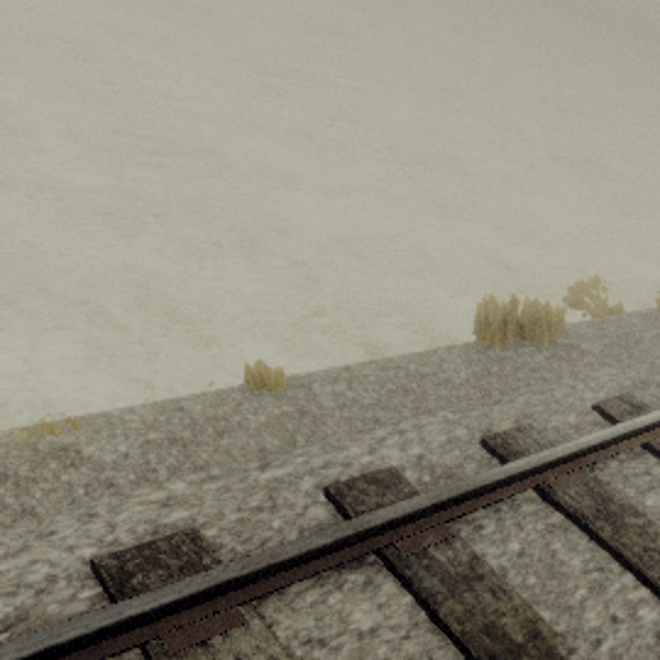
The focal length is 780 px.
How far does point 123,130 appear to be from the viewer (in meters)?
13.5

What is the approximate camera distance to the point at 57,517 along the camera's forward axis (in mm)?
4249

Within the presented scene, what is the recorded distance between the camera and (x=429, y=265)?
11697mm

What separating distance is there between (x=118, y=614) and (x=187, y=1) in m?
23.2

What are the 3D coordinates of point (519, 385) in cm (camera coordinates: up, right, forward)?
(-49, 169, 675)

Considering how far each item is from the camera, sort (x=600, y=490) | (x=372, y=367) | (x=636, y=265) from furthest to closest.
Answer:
(x=636, y=265) → (x=372, y=367) → (x=600, y=490)

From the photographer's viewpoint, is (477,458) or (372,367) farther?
(372,367)

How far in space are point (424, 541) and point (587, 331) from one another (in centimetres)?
456

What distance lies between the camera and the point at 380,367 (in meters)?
6.58

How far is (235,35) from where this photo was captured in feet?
71.9

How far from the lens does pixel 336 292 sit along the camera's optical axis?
10.2 meters

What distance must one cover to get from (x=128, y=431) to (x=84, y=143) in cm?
859

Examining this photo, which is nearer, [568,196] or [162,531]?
[162,531]

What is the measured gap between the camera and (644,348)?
26.5ft

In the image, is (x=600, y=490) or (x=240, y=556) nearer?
(x=240, y=556)

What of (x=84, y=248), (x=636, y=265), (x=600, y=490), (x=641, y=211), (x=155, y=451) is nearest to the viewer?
(x=155, y=451)

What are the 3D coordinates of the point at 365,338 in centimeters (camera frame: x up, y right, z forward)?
(-12, 46, 927)

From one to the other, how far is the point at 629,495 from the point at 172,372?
4428 mm

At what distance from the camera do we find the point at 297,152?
1483 cm

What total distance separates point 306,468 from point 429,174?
11.8 meters

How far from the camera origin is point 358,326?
9488mm

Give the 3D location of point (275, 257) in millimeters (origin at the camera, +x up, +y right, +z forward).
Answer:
(930, -679, 10621)

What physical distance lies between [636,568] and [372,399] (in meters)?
2.29
